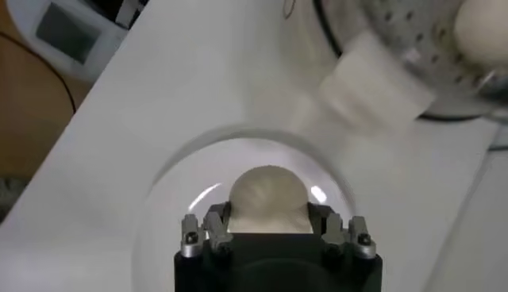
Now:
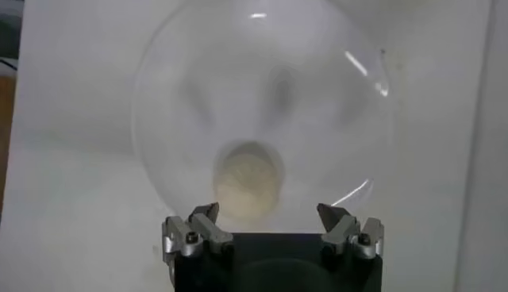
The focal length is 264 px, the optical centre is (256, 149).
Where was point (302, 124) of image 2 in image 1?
hidden
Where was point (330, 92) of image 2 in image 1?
hidden
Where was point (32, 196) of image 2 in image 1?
[20, 239]
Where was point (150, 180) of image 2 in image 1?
[128, 263]
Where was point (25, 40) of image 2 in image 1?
[82, 112]
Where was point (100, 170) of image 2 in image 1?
[90, 238]
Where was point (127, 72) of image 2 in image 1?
[150, 168]
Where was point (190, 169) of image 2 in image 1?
[165, 267]
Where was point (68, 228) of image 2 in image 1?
[37, 279]
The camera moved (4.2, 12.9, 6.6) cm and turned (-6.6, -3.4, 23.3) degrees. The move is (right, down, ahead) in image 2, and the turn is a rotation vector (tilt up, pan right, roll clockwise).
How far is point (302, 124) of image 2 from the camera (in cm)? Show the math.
Match in image 1: hidden, so can't triangulate
Estimated depth ≈ 33.1 cm
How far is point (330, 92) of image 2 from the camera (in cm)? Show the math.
Match in image 1: hidden, so can't triangulate
Estimated depth ≈ 33.1 cm
